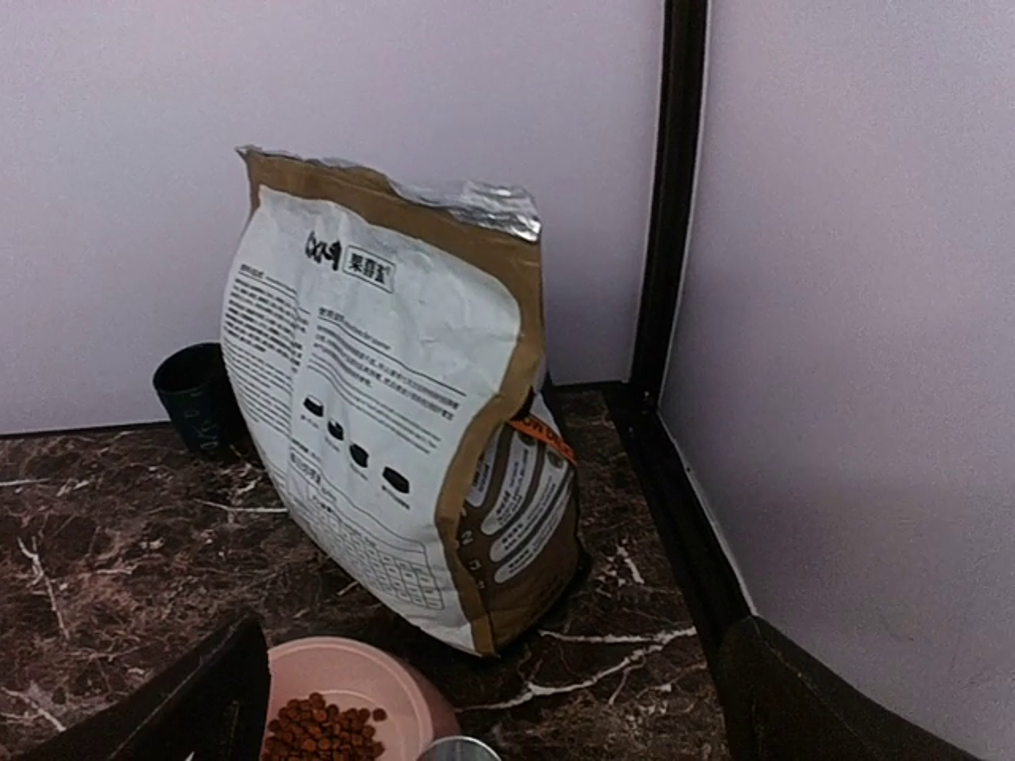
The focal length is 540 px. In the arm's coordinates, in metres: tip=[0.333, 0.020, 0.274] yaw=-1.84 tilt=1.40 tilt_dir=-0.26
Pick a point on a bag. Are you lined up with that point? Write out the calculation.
Bag: pixel (389, 413)
Going straight down, the gripper lands: below the picture
Gap right in the picture ≈ -0.052 m
Gap up in the picture ≈ 0.150 m
Picture right, in the arm's axes = (cos(yaw), sin(yaw)) = (cos(-1.84), sin(-1.84)) = (-0.266, -0.964)
Picture up, in the arm's axes = (-sin(yaw), cos(yaw)) = (0.964, -0.266)
Move = gap right · picture right + gap up · picture up = -0.052 · (-0.266, -0.964) + 0.150 · (0.964, -0.266) = (0.158, 0.010) m
Target = tip + move = (0.333, 0.020) + (0.158, 0.010) = (0.491, 0.030) m
Length of the move = √(0.158² + 0.010²) = 0.158 m
Lined up (within 0.02 m)? 0.158 ≥ 0.02, so no
